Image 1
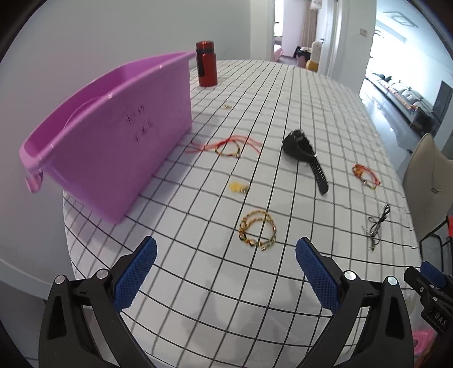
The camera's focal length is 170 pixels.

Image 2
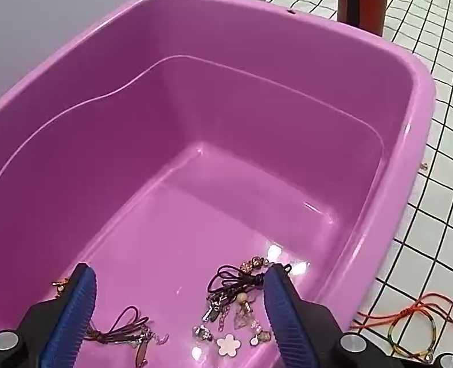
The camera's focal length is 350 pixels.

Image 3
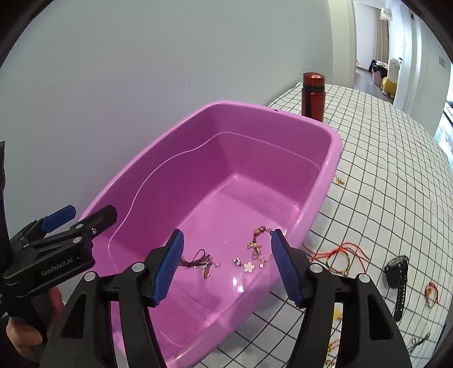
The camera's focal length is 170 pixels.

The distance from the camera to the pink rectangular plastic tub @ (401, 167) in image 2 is 5.8 inches.
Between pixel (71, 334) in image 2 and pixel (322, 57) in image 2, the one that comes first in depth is pixel (71, 334) in image 2.
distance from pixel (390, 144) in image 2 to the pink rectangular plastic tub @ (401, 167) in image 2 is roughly 3.2 inches
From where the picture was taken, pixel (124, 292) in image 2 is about 12.3 inches away.
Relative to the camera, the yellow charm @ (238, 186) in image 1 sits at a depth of 11.5 inches.
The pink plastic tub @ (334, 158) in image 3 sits 6.5 inches from the camera.
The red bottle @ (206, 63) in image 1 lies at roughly 19.5 inches from the camera.
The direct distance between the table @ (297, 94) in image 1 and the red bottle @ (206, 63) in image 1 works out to 13.6 inches.
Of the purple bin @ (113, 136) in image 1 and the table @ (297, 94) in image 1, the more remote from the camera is the table.
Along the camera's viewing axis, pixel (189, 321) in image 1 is 6.8 inches out.
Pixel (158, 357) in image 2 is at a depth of 10.9 inches.
